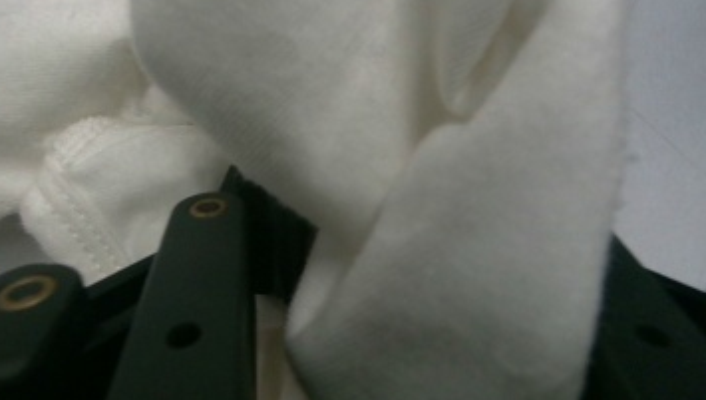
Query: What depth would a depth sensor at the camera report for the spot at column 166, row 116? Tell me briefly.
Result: Close to 4 inches.
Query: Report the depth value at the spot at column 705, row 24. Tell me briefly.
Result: Around 9 inches.
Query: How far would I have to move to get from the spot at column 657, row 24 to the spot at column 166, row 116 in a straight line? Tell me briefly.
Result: About 9 inches, straight-line.
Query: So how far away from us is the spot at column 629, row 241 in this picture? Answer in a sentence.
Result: It's about 6 inches away.
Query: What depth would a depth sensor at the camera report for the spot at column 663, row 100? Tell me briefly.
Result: About 8 inches.
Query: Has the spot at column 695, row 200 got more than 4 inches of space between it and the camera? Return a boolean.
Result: True
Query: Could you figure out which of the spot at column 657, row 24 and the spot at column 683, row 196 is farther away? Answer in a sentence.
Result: The spot at column 657, row 24 is the more distant one.
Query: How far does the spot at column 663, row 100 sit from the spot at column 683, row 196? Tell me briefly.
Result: About 2 inches, straight-line.
